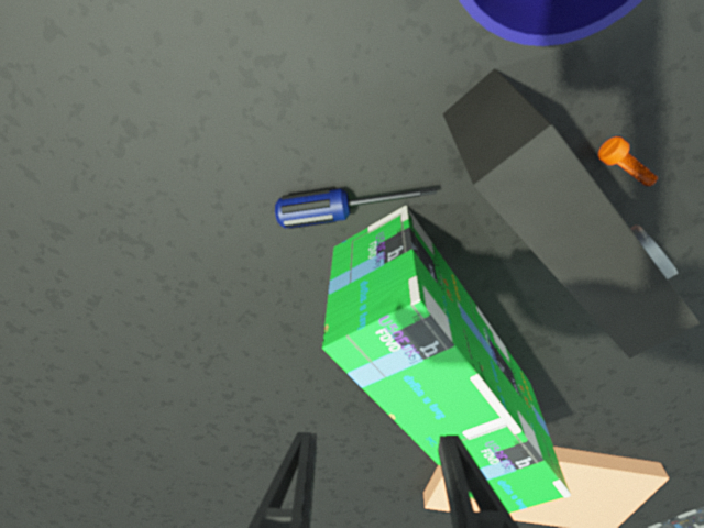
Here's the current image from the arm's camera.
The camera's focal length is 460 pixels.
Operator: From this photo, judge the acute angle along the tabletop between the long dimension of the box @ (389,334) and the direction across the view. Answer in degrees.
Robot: 55°.
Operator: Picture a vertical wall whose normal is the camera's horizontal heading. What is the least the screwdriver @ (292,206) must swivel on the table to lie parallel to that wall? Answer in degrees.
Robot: 10°.
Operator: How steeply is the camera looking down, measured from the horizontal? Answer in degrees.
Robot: 55°.
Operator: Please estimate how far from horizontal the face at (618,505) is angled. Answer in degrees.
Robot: 0°.
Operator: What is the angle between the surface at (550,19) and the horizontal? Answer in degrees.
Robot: 84°.
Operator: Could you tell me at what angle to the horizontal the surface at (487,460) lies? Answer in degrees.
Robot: 0°.
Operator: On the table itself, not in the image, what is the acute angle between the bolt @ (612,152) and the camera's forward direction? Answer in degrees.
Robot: 59°.
